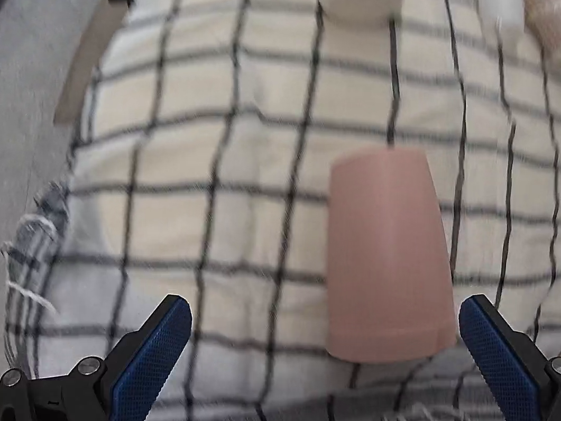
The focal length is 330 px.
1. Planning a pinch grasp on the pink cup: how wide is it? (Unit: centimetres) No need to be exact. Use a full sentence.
Side to side, the width of the pink cup is about 7 centimeters.
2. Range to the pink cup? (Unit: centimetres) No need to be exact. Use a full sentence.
The pink cup lies at roughly 16 centimeters from the camera.
